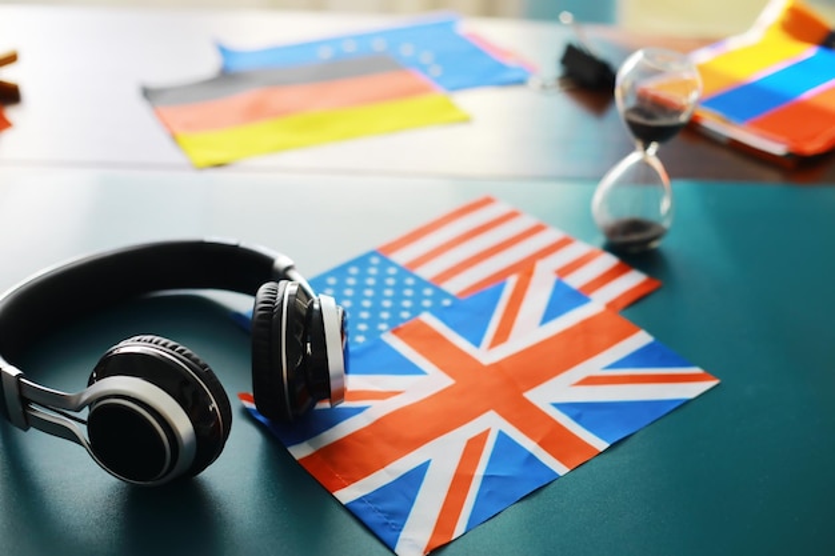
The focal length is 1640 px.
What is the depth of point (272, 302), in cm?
81.0
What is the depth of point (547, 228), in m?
1.00
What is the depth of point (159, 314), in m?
0.91
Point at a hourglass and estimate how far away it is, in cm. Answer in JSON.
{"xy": [651, 126], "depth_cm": 95.2}
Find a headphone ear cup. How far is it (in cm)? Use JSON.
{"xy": [180, 390], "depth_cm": 76.4}
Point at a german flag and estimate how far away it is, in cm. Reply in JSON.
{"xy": [298, 108], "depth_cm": 111.8}
